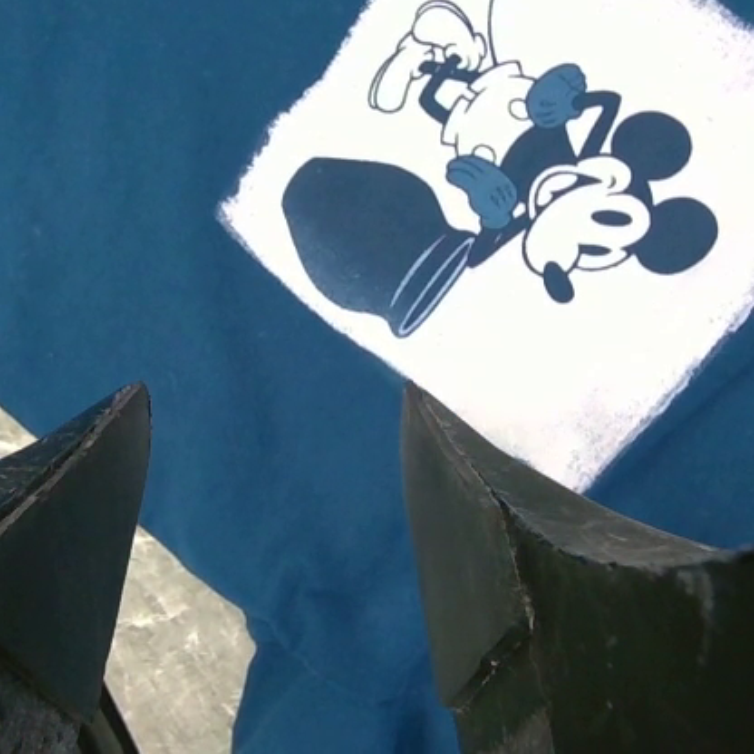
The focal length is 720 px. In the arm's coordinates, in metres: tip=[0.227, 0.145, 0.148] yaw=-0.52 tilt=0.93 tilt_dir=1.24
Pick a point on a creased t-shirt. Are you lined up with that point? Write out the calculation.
Creased t-shirt: at (249, 151)
Spot straight below the gripper: (376, 372)
Gap right in the image ~ -0.052 m
Gap up in the image ~ 0.091 m
Image right, in the arm's axes = (cos(yaw), sin(yaw)) = (cos(-0.52), sin(-0.52)) = (0.868, -0.497)
Image up, in the arm's axes = (-sin(yaw), cos(yaw)) = (0.497, 0.868)
Move = gap right * image right + gap up * image up = -0.052 * (0.868, -0.497) + 0.091 * (0.497, 0.868) = (0.000, 0.105) m
Target = tip + move = (0.227, 0.145) + (0.000, 0.105) = (0.227, 0.250) m
Length of the move = sqrt(0.000**2 + 0.105**2) = 0.105 m
Lined up (within 0.02 m)? 0.105 >= 0.02, so no
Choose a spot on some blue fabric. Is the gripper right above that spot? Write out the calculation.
Blue fabric: at (2, 100)
Spot straight below the gripper: (376, 372)
Gap right in the image ~ -0.170 m
Gap up in the image ~ 0.123 m
Image right, in the arm's axes = (cos(yaw), sin(yaw)) = (cos(-0.52), sin(-0.52)) = (0.868, -0.497)
Image up, in the arm's axes = (-sin(yaw), cos(yaw)) = (0.497, 0.868)
Move = gap right * image right + gap up * image up = -0.170 * (0.868, -0.497) + 0.123 * (0.497, 0.868) = (-0.086, 0.191) m
Target = tip + move = (0.227, 0.145) + (-0.086, 0.191) = (0.141, 0.336) m
Length of the move = sqrt((-0.086)**2 + 0.191**2) = 0.209 m
Lined up (within 0.02 m)? 0.209 >= 0.02, so no
